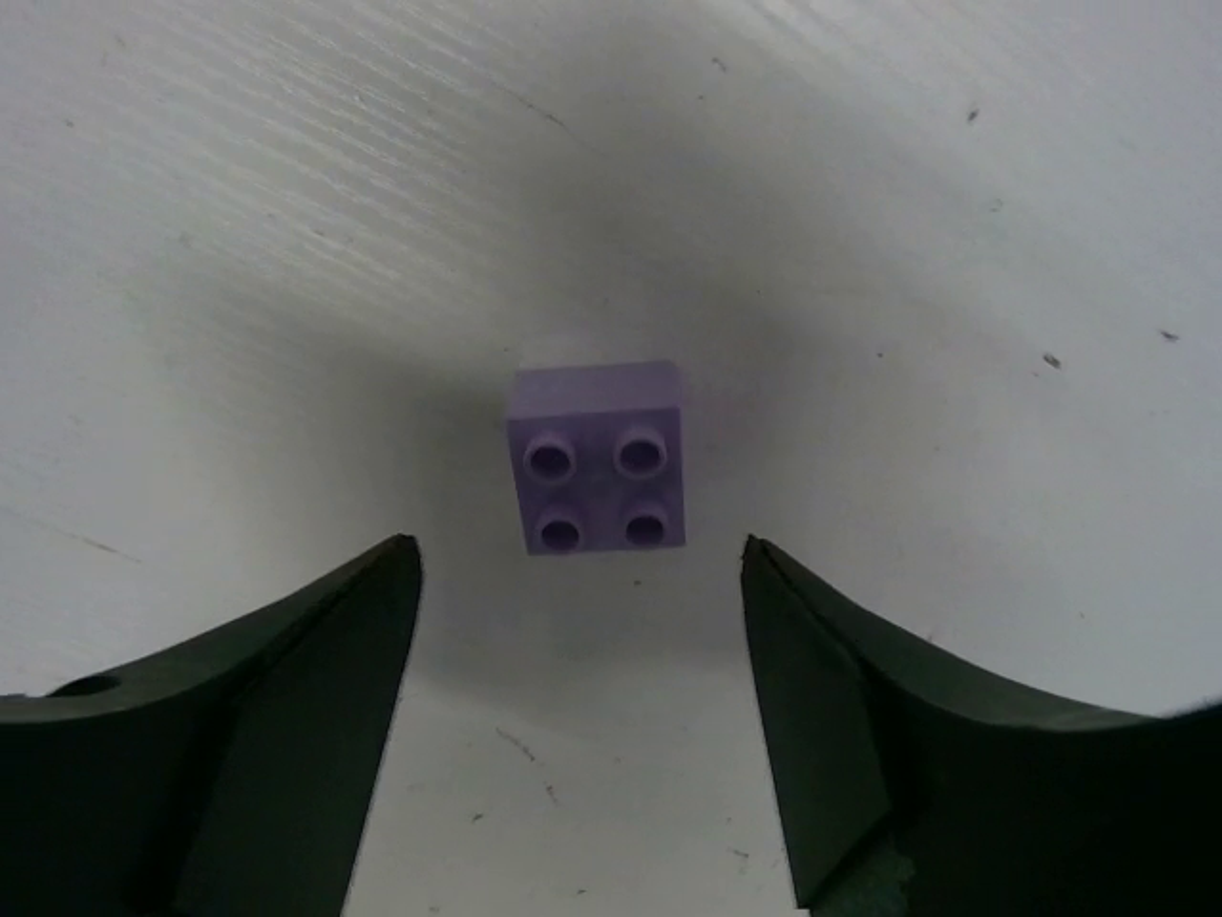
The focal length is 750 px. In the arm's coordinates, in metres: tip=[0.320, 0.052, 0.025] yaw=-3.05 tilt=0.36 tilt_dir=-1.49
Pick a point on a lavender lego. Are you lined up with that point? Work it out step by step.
Lavender lego: at (596, 440)
Where the gripper would land: (580, 553)
Gap right in the image: about 0.002 m
Gap up in the image: about 0.027 m
Image right, in the arm's axes = (cos(yaw), sin(yaw)) = (cos(-3.05), sin(-3.05)) = (-0.996, -0.091)
Image up, in the arm's axes = (-sin(yaw), cos(yaw)) = (0.091, -0.996)
Move = gap right * image right + gap up * image up = 0.002 * (-0.996, -0.091) + 0.027 * (0.091, -0.996) = (0.000, -0.027) m
New position = tip + move = (0.320, 0.052) + (0.000, -0.027) = (0.320, 0.025) m
Distance to move = sqrt(0.000^2 + (-0.027)^2) = 0.027 m
Lined up (within 0.02 m)? 0.027 >= 0.02, so no
